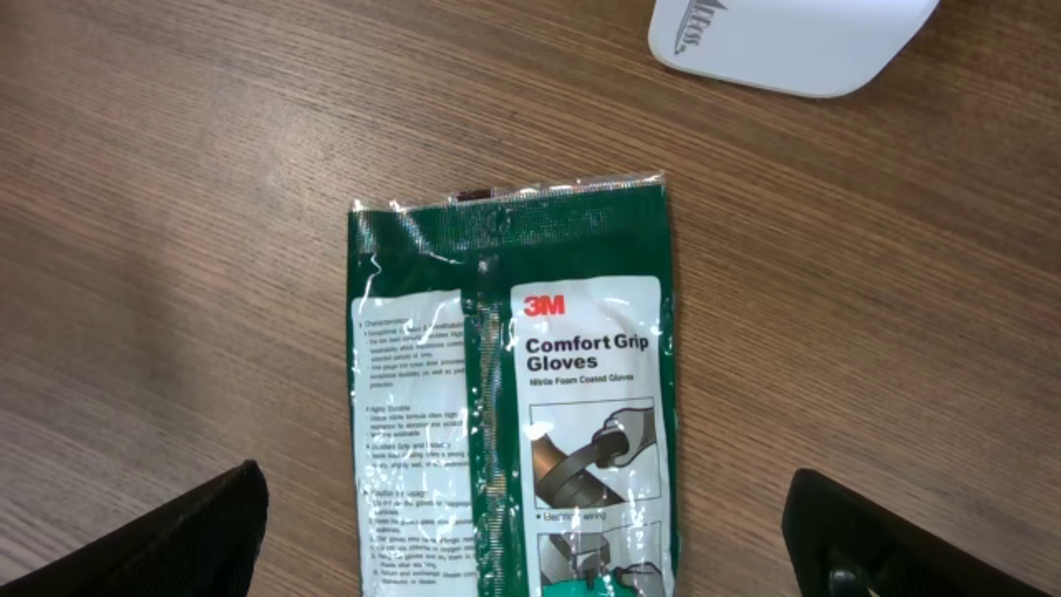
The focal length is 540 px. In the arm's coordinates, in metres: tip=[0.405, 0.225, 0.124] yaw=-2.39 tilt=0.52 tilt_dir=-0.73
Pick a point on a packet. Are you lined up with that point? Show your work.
Packet: at (514, 413)
Where the gripper would land: (541, 413)
Gap right in the picture ~ -0.011 m
Gap up in the picture ~ 0.000 m
Picture right, in the arm's axes = (cos(yaw), sin(yaw)) = (cos(-2.39), sin(-2.39)) = (-0.731, -0.683)
Picture up, in the arm's axes = (-sin(yaw), cos(yaw)) = (0.683, -0.731)
Move = gap right * picture right + gap up * picture up = -0.011 * (-0.731, -0.683) + 0.000 * (0.683, -0.731) = (0.008, 0.008) m
Goal = tip + move = (0.405, 0.225) + (0.008, 0.008) = (0.413, 0.233) m
Length of the move = sqrt(0.008**2 + 0.008**2) = 0.011 m
Lined up (within 0.02 m)? 0.011 < 0.02, so yes
